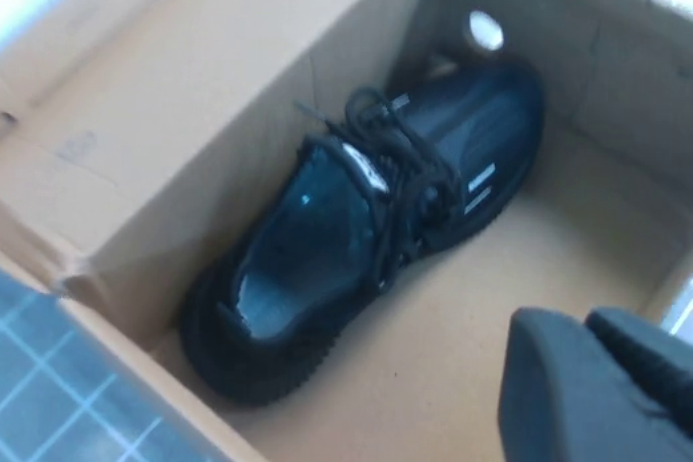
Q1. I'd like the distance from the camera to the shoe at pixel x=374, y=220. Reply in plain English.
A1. Seen from the camera, the shoe at pixel x=374, y=220 lies at a depth of 0.430 m.

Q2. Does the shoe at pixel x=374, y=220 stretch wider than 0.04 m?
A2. Yes

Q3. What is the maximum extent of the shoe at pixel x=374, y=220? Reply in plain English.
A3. The overall length of the shoe at pixel x=374, y=220 works out to 0.270 m.

